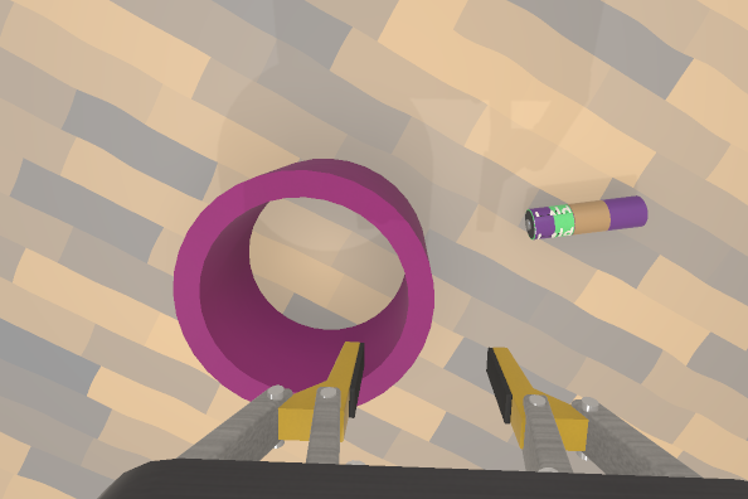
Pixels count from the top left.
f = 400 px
### nearest to the jaws — the point at column 20, row 199 or the roll of tape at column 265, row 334? Tell me briefly.
the roll of tape

### Left or right of the claw is the battery? Tell me briefly.
Pretty sure it's right.

### In the camera's picture, would you move the gripper up or down to point at the battery? Tell me briefly.
Head up to aim at the battery.

